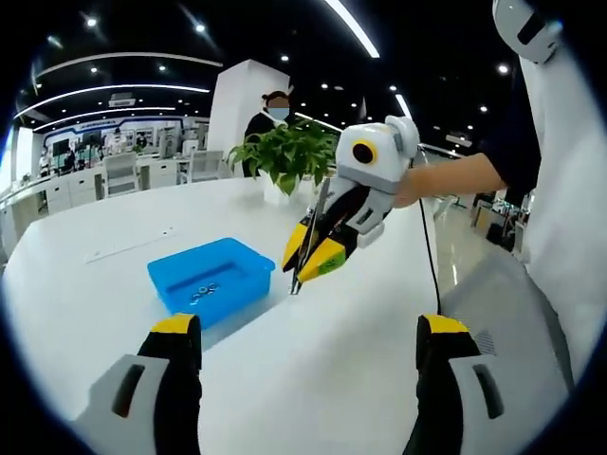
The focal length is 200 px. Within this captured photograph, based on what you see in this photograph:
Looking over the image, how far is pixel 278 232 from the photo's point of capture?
0.53m

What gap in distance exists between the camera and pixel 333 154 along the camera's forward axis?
2.324ft

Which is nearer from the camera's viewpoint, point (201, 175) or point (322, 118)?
point (201, 175)

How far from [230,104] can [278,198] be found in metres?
3.06

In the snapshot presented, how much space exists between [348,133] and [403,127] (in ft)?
0.20

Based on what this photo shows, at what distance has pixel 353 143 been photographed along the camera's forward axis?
184mm

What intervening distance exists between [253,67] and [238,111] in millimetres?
884

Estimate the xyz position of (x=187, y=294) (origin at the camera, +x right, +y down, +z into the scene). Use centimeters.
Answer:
(-18.4, 10.2, 25.4)

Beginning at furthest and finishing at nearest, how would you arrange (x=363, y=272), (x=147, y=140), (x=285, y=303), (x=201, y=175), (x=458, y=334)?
(x=147, y=140), (x=201, y=175), (x=363, y=272), (x=285, y=303), (x=458, y=334)

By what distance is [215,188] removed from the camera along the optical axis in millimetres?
923

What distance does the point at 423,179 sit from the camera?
0.24 m

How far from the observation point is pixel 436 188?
242 mm

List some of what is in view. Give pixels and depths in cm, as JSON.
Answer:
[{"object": "tweezers", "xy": [309, 236], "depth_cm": 19.2}, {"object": "potted plant", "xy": [285, 155], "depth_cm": 63.0}, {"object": "container", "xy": [237, 300], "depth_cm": 24.9}]

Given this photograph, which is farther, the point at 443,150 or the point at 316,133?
the point at 443,150

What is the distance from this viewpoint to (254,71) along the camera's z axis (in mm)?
2558

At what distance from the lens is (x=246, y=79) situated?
2521mm

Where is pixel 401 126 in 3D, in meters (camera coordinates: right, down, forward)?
(0.097, -0.105, 0.172)

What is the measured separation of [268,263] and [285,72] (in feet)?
13.70
